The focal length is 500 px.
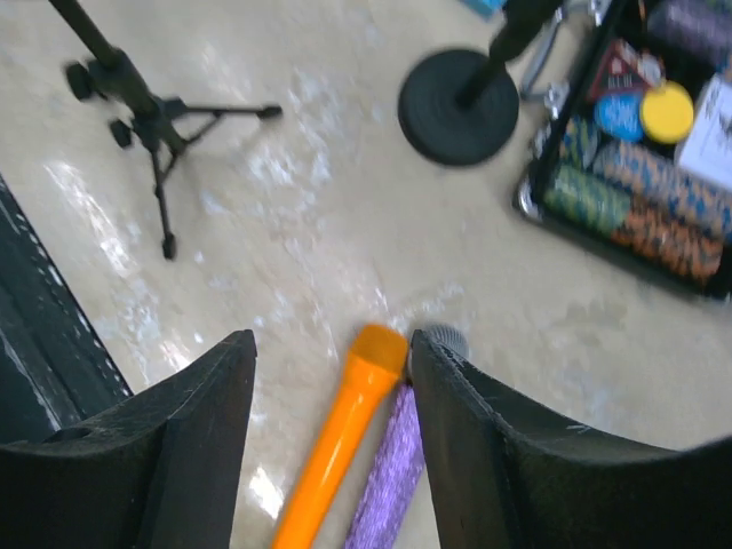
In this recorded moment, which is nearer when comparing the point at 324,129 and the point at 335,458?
the point at 335,458

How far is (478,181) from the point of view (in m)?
0.463

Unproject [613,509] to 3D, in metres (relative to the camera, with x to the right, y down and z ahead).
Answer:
(0.024, 0.023, 0.049)

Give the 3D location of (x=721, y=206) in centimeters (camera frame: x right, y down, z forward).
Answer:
(30.3, -5.8, 44.1)

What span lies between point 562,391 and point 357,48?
365 mm

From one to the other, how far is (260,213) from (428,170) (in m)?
0.157

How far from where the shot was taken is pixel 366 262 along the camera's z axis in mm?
445

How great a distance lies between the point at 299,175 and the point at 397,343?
17.1cm

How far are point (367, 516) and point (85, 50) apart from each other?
0.466m

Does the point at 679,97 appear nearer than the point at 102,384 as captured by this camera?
No

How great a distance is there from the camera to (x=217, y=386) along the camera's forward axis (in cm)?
10.2

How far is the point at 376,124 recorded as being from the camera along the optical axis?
45.4 cm

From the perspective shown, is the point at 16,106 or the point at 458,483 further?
the point at 16,106

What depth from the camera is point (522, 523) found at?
70mm

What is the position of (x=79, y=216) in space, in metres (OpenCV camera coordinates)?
(-0.248, -0.050, 0.414)

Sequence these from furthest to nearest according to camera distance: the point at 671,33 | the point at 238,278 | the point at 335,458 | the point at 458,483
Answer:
1. the point at 671,33
2. the point at 238,278
3. the point at 335,458
4. the point at 458,483

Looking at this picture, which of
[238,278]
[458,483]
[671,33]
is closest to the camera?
[458,483]

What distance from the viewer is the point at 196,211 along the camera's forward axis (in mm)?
428

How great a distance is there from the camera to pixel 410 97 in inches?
17.51

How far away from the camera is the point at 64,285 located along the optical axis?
0.407m

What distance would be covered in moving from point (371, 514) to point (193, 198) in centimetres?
30.5

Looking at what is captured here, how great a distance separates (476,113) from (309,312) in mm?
230

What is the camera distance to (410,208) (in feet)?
1.486
